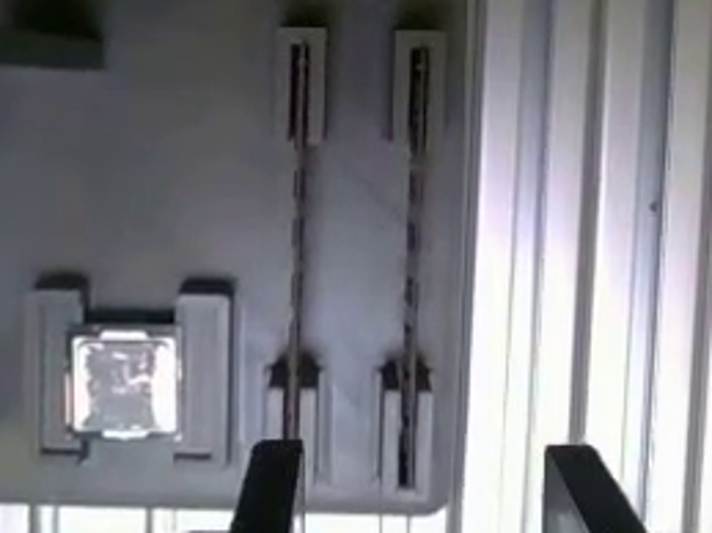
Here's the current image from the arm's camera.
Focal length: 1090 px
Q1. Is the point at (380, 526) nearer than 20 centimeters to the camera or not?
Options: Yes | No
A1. No

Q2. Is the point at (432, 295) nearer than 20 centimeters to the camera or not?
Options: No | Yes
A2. No

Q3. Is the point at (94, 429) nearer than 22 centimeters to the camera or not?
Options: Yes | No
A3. No

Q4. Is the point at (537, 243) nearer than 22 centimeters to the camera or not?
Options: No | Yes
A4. No

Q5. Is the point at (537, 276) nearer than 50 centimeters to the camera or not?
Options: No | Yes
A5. Yes

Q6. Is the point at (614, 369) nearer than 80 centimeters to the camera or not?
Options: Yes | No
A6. Yes

